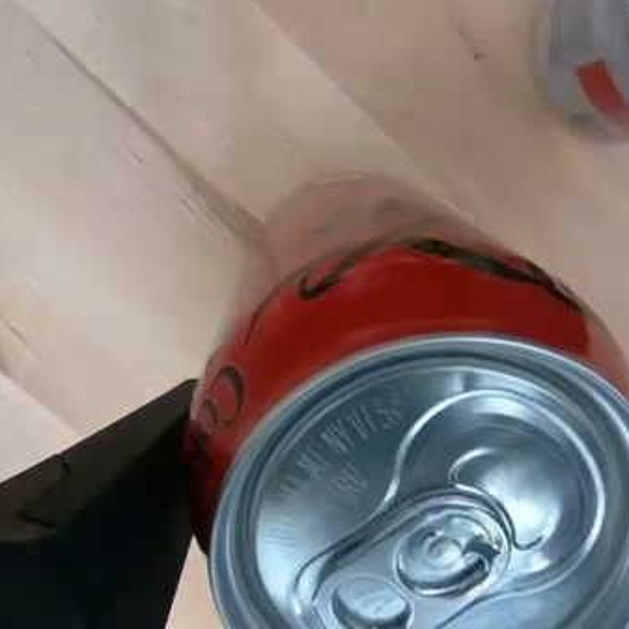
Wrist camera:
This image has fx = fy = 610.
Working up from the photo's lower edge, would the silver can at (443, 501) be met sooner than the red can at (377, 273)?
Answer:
yes
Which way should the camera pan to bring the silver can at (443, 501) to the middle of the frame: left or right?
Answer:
right
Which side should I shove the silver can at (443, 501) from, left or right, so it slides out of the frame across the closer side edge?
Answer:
left
